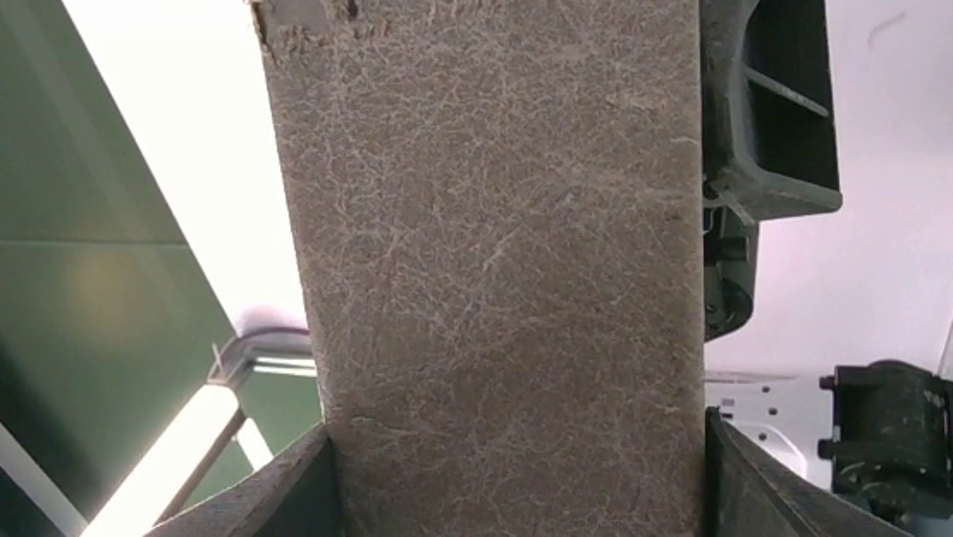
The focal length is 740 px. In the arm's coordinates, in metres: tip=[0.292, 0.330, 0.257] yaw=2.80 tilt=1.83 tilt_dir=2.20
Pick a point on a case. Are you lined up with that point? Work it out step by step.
Case: at (496, 281)
Going straight down, the gripper lands: right of the image
Error right in the image ≈ -0.022 m
Error up in the image ≈ -0.036 m
Image right, in the arm's axes = (cos(yaw), sin(yaw)) = (cos(2.80), sin(2.80)) = (-0.942, 0.335)
Image up, in the arm's axes = (-sin(yaw), cos(yaw)) = (-0.335, -0.942)
Move = error right × image right + error up × image up = -0.022 × (-0.942, 0.335) + (-0.036) × (-0.335, -0.942) = (0.033, 0.027) m
Goal = tip + move = (0.292, 0.330) + (0.033, 0.027) = (0.325, 0.357) m
Distance to move = √(0.033² + 0.027²) = 0.043 m
Lined up (within 0.02 m)? 0.043 ≥ 0.02, so no
